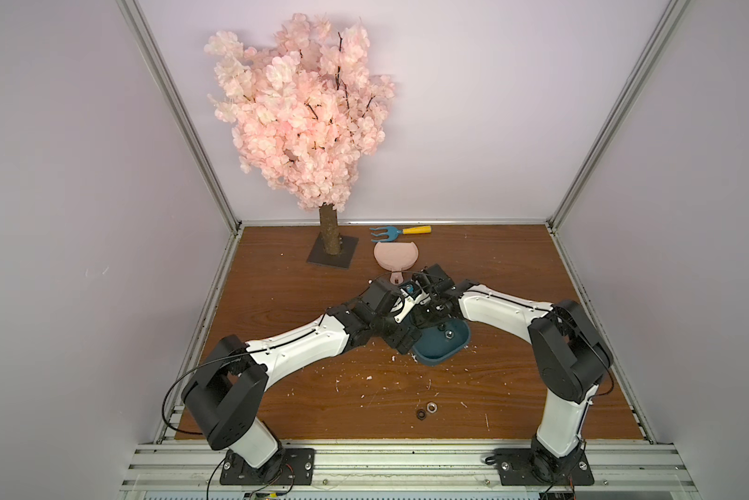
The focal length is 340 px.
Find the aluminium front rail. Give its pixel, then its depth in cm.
(343, 466), 76.7 cm
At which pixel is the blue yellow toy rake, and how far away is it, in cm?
(389, 234), 119.3 cm
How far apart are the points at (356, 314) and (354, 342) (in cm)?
5.8
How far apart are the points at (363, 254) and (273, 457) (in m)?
0.641
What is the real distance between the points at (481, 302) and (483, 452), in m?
0.399
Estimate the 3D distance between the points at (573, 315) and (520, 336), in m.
0.089
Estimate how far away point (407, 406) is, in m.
0.835
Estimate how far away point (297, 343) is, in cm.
52.8
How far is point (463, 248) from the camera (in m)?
1.166
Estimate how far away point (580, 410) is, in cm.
55.0
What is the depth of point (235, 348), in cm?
46.9
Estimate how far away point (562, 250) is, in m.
1.213
